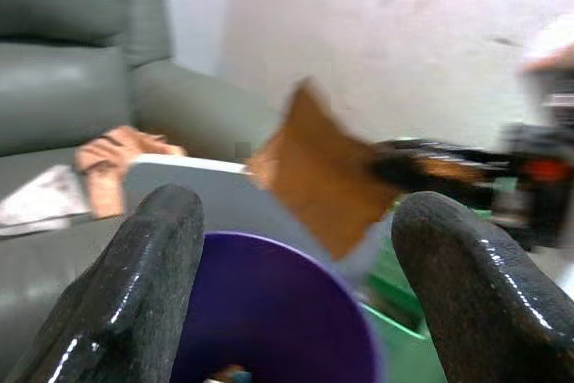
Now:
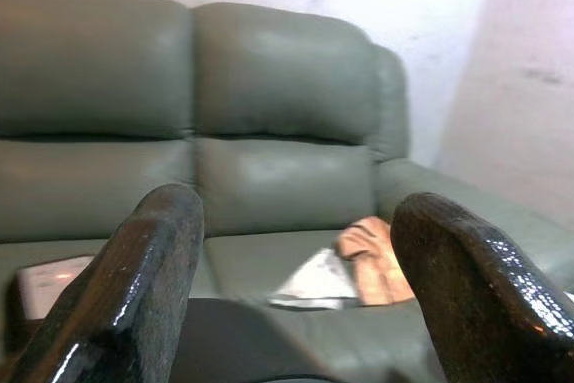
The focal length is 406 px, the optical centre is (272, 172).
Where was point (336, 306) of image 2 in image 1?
[60, 226]
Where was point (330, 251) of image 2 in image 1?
[65, 168]
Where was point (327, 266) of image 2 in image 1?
[55, 184]
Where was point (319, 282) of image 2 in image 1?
[40, 203]
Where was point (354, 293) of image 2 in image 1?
[86, 208]
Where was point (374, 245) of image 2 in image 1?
[117, 154]
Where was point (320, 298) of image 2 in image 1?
[39, 220]
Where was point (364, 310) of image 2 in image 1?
[95, 224]
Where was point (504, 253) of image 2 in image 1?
on the gripper
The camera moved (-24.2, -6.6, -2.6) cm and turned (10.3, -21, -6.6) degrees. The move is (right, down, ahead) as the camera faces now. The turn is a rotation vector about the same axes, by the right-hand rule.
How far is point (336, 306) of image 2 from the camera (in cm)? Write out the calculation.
In image 1: (60, 226)
Lens distortion: small
Without the rotation = (60, 226) rotated by (-10.3, 21, 6.6) degrees = (213, 278)
Shift in x = 213 - 336 = -123 px
Pixels from centre = 213 - 272 = -59 px
Depth = (focal length * move right - pixels from centre * move ahead) / shift = (406 * (-24.2) - (-59) * (-2.6)) / (-123) = (-9825.2 - 153.4) / (-123) = -9978.6 / (-123) = 81.1 cm
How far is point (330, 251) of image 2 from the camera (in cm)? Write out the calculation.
In image 1: (65, 168)
Lens distortion: small
Without the rotation = (65, 168) rotated by (-10.3, 21, 6.6) degrees = (226, 225)
Shift in x = 226 - 330 = -104 px
Pixels from centre = 226 - 272 = -46 px
Depth = (focal length * move right - pixels from centre * move ahead) / shift = (406 * (-24.2) - (-46) * (-2.6)) / (-104) = (-9825.2 - 119.6) / (-104) = -9944.8 / (-104) = 95.6 cm
